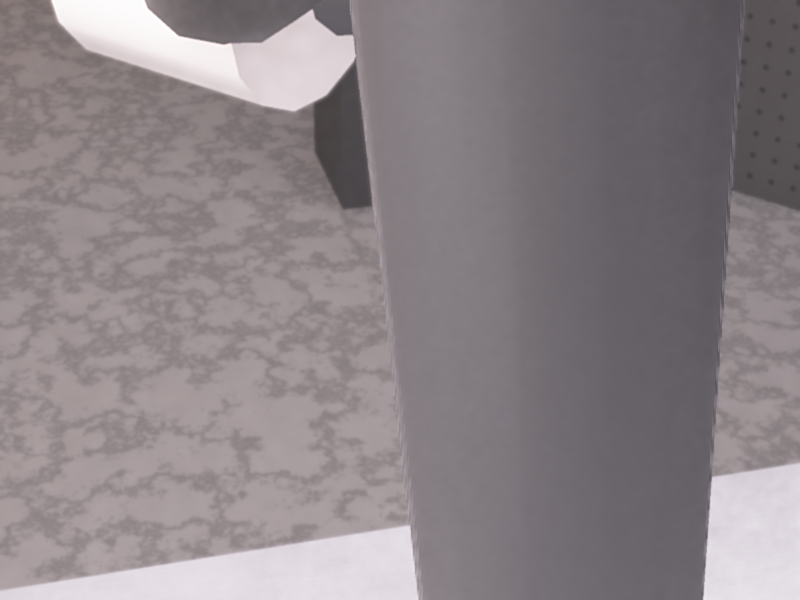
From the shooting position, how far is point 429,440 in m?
0.233

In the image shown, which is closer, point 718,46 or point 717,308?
point 718,46

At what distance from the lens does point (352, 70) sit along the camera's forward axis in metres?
2.653

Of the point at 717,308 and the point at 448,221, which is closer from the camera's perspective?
the point at 448,221

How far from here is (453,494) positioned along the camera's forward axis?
0.234m

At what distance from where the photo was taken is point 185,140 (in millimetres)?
3068

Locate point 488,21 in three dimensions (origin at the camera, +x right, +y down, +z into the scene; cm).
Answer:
(1.1, -3.4, 17.6)

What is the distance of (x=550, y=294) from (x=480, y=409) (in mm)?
26

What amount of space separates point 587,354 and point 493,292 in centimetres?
1.7

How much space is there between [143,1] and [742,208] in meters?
2.501

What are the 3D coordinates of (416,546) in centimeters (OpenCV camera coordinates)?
(0.3, 4.5, 26.3)

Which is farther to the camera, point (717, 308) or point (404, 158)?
point (717, 308)

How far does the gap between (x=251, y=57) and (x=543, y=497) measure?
23.8cm

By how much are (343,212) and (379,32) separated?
2.603 m

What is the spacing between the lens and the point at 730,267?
2615 mm

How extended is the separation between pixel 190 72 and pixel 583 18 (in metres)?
0.288

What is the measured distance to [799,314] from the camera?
2475 mm

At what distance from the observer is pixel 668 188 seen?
19.5 cm

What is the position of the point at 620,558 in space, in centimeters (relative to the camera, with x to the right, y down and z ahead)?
(3.6, 4.3, 23.7)

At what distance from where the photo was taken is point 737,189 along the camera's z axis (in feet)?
9.440

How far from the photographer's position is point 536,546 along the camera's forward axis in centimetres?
23.3
